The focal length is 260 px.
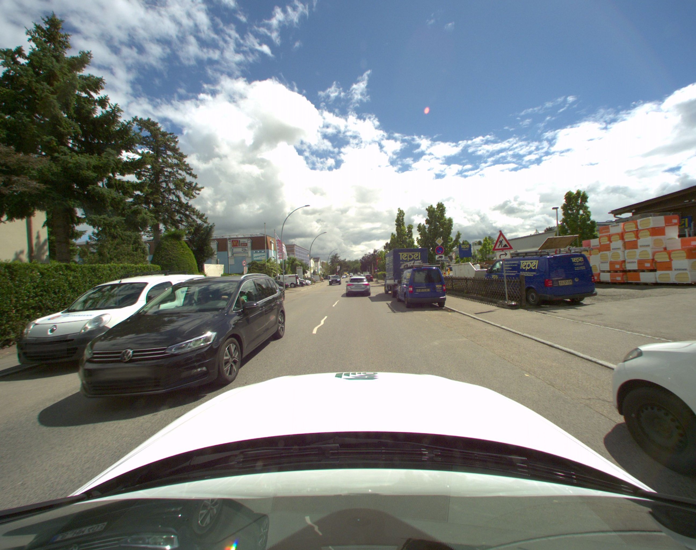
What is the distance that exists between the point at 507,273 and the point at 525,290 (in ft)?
7.36

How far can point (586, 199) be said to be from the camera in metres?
29.6

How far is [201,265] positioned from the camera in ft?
58.5

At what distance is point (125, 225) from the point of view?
1154 centimetres

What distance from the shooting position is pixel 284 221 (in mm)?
31009

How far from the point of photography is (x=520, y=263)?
36.3ft

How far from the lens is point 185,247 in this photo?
45.9 feet

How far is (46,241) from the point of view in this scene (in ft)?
49.6

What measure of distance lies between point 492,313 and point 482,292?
4.22 meters

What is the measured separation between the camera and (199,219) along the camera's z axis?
1776 cm

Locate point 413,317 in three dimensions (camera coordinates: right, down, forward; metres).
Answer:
(2.11, 1.50, 9.06)

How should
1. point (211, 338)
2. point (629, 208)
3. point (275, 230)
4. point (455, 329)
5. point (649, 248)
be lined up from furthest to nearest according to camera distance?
point (275, 230) → point (629, 208) → point (649, 248) → point (455, 329) → point (211, 338)

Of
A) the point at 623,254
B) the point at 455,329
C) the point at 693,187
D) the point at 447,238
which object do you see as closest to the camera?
the point at 455,329

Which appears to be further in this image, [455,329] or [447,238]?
[447,238]

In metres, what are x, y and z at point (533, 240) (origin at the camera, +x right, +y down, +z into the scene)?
(42.26, -7.54, 60.83)

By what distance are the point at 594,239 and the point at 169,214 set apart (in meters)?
25.7

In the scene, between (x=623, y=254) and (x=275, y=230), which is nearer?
(x=623, y=254)

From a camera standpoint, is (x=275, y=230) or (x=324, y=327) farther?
(x=275, y=230)

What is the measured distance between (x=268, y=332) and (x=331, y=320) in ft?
11.6

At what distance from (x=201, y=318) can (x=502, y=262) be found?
12.6 metres

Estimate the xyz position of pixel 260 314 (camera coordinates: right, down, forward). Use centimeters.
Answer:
(-182, 79, 513)

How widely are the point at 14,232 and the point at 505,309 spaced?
78.9 feet

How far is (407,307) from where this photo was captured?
38.2 ft
